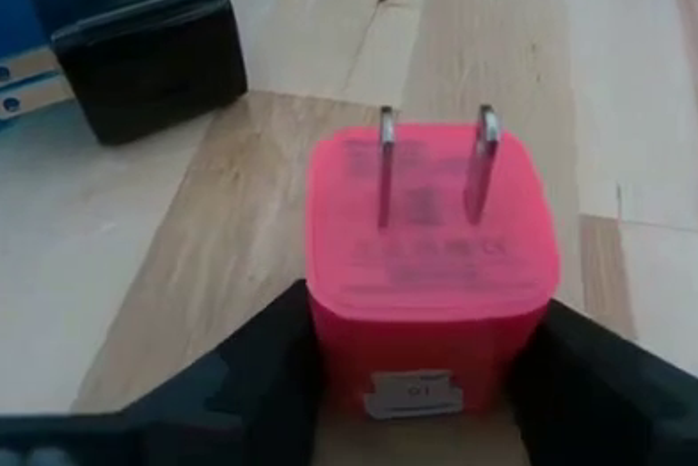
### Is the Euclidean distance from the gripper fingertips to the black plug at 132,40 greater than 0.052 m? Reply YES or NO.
YES.

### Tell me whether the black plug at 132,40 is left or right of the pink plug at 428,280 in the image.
left

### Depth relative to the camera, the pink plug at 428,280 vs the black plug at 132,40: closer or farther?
closer

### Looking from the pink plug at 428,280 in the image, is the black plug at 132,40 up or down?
up

